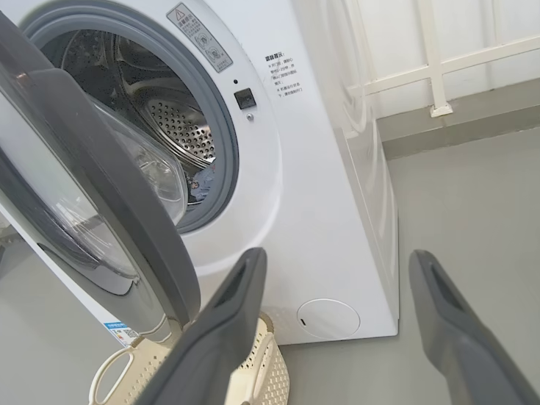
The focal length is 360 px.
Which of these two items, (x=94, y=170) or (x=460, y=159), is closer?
(x=94, y=170)

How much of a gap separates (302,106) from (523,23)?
0.954m

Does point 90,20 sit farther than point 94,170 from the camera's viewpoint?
Yes

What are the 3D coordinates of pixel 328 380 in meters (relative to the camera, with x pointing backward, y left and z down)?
(-0.558, -0.092, 0.280)

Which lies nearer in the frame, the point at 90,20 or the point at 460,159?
the point at 90,20

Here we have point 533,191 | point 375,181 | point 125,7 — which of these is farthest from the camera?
point 533,191

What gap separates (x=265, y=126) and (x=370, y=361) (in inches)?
15.65

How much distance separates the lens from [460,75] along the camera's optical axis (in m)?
1.069

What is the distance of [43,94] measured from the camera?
0.242m

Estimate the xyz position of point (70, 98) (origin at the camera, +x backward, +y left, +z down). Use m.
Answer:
(-0.250, 0.128, -0.067)

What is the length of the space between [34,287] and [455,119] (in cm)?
145.5

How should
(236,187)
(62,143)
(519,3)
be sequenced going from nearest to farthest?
1. (62,143)
2. (236,187)
3. (519,3)

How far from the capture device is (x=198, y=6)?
1.238 feet

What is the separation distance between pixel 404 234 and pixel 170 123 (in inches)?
22.16

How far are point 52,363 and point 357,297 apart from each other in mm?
764

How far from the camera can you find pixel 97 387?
57.8 centimetres

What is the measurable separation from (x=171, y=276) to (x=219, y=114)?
0.219 metres

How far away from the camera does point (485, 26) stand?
3.100 ft

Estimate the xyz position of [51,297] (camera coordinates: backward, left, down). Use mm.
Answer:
(-1175, 648, 285)

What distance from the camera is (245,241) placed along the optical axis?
544 mm

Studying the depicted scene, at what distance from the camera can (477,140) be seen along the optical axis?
1028mm

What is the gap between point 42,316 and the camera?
3.603 feet

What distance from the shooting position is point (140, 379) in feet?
2.052
